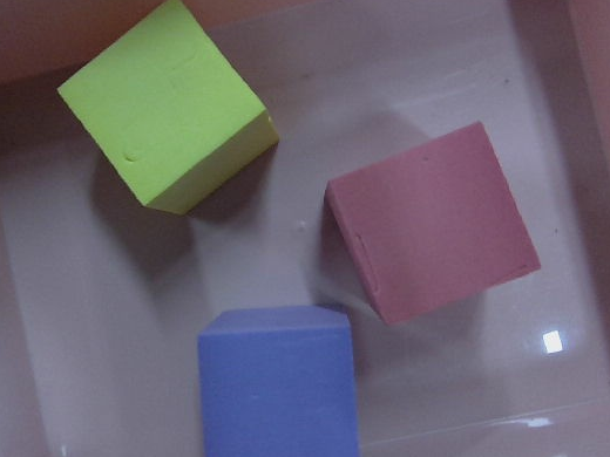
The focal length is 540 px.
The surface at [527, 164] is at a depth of 267 mm.
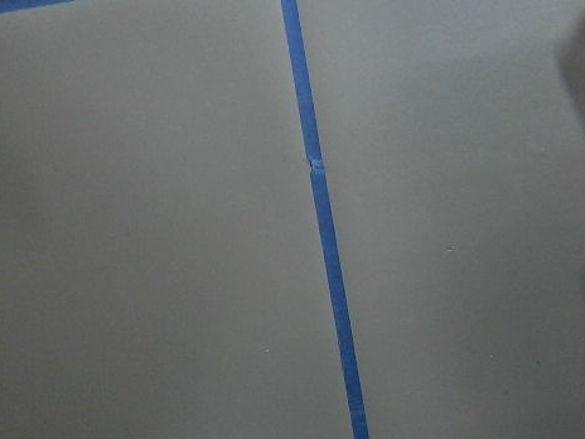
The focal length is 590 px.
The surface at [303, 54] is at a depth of 370 mm.
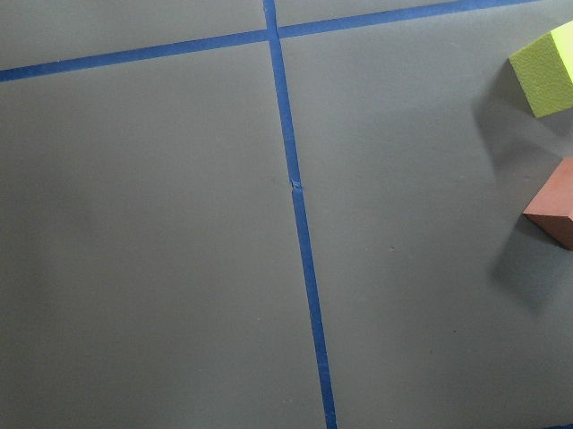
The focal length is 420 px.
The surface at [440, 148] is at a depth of 367 mm.
